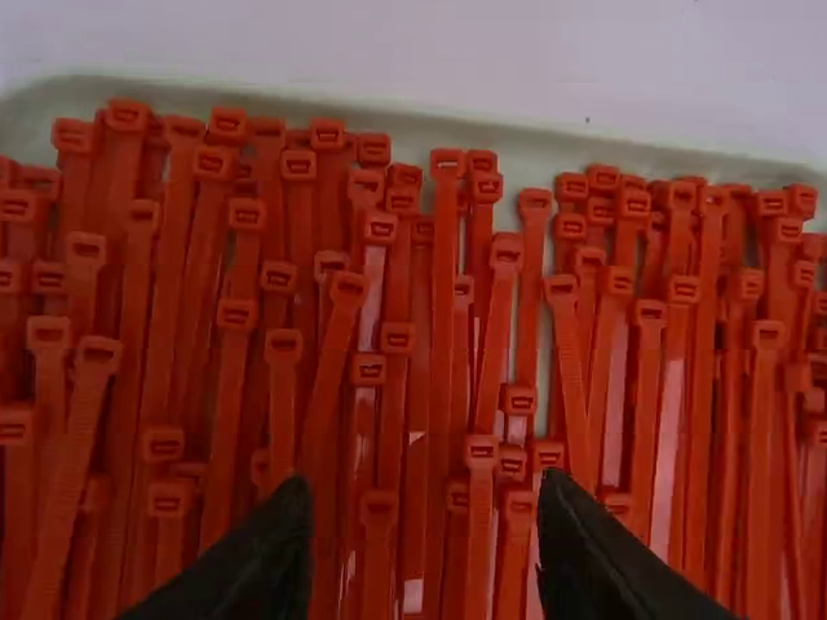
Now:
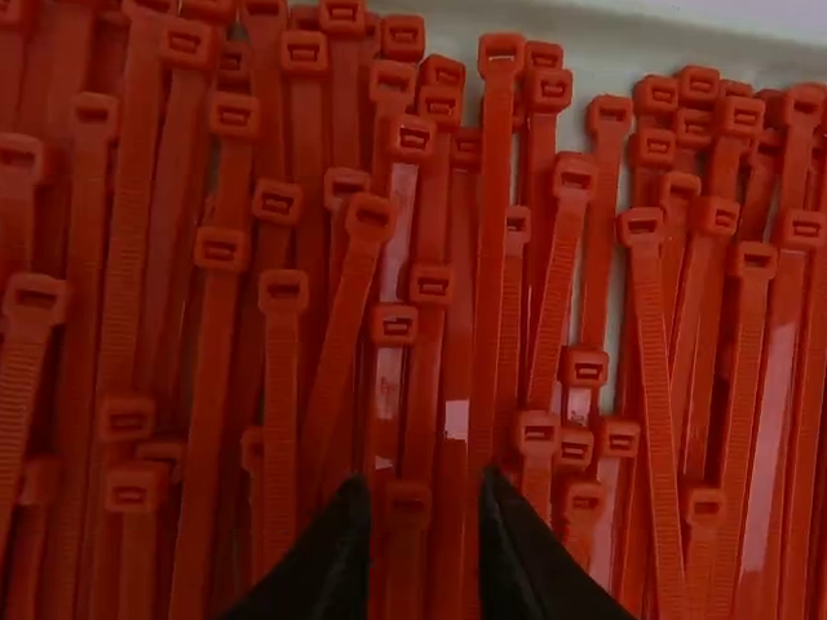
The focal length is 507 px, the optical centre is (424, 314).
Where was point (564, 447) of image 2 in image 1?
[503, 463]
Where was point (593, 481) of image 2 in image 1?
[529, 489]
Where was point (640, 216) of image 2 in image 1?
[559, 281]
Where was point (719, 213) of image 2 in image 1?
[617, 279]
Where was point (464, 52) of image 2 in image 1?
[421, 159]
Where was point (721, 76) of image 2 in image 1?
[621, 172]
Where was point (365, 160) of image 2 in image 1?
[345, 243]
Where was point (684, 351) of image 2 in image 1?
[598, 385]
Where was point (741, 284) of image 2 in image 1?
[640, 332]
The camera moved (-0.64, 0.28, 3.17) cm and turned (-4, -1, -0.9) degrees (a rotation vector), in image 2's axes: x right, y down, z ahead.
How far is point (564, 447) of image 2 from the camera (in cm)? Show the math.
Same point in image 1: (503, 463)
Lens distortion: small
Without the rotation = (503, 463) rotated by (4, 1, 0.9) degrees = (509, 427)
Parallax in x = 509 - 564 = -55 px
Pixels from centre = 509 - 424 = 85 px
Depth = (focal length * move right - pixels from centre * move ahead) / parallax = (507 * (-0.64) - 85 * 3.17) / (-55) = (-324.48 - 269.45) / (-55) = -593.93 / (-55) = 10.8 cm
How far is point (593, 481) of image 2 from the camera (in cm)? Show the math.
Same point in image 1: (529, 489)
Lens distortion: small
Without the rotation = (529, 489) rotated by (4, 1, 0.9) degrees = (533, 452)
Parallax in x = 533 - 593 = -60 px
Pixels from centre = 533 - 424 = 109 px
Depth = (focal length * move right - pixels from centre * move ahead) / parallax = (507 * (-0.64) - 109 * 3.17) / (-60) = (-324.48 - 345.53) / (-60) = -670.01 / (-60) = 11.2 cm
